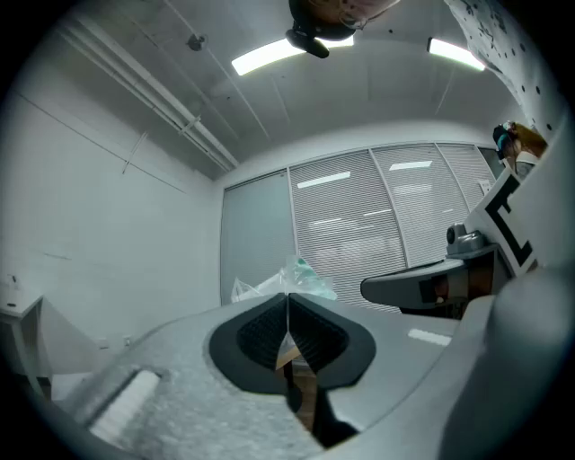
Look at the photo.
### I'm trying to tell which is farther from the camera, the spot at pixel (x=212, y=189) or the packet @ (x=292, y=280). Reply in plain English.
Between the spot at pixel (x=212, y=189) and the packet @ (x=292, y=280), the one lying at greater depth is the spot at pixel (x=212, y=189).

